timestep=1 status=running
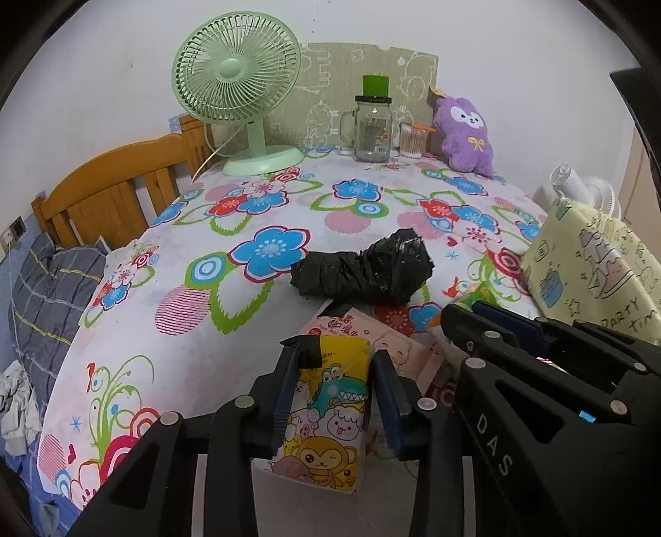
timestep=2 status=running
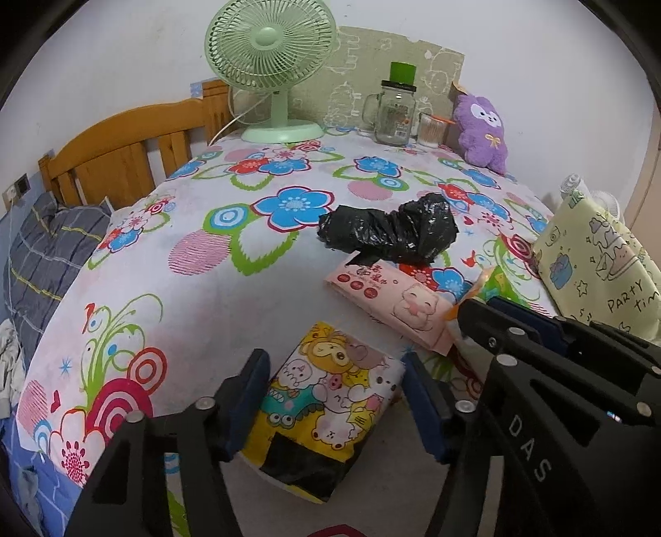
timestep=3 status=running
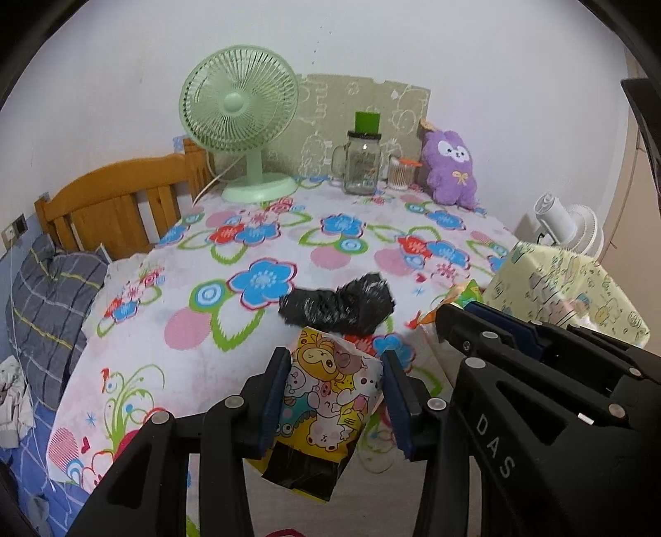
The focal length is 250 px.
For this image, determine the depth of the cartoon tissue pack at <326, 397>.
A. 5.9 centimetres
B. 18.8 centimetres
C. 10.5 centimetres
C. 10.5 centimetres
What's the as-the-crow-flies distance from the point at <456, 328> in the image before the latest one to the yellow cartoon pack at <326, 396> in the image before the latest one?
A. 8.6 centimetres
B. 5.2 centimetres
A. 8.6 centimetres
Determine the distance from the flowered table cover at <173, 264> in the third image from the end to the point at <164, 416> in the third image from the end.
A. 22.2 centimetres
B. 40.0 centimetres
A. 22.2 centimetres
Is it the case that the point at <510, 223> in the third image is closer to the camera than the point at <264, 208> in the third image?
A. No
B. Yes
A. No
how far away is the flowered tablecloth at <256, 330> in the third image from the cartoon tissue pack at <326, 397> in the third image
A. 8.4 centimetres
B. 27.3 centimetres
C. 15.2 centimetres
C. 15.2 centimetres
